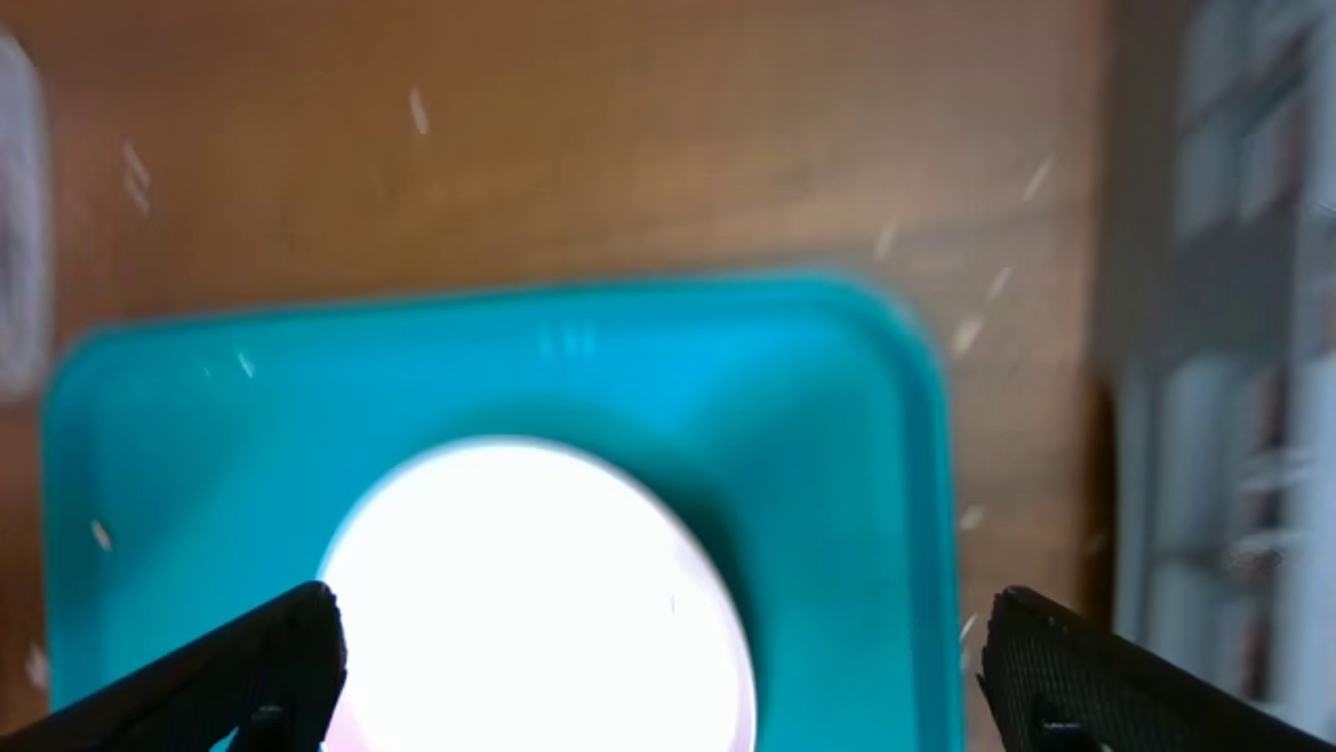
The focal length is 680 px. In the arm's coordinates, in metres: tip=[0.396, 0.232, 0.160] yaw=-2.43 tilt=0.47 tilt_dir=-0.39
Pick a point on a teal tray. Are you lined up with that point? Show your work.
Teal tray: pixel (748, 387)
Going straight down, the gripper lands at: (762, 461)
Error right in the image: about -0.006 m
Error up in the image: about 0.027 m
Image right, in the arm's axes = (cos(yaw), sin(yaw)) = (cos(-2.43), sin(-2.43)) = (-0.757, -0.653)
Image up, in the arm's axes = (-sin(yaw), cos(yaw)) = (0.653, -0.757)
Move = error right * image right + error up * image up = -0.006 * (-0.757, -0.653) + 0.027 * (0.653, -0.757) = (0.022, -0.017) m
Target = tip + move = (0.396, 0.232) + (0.022, -0.017) = (0.418, 0.215) m
Distance to move = sqrt(0.022^2 + (-0.017)^2) = 0.028 m
Lined up (within 0.02 m)? 0.028 >= 0.02, so no
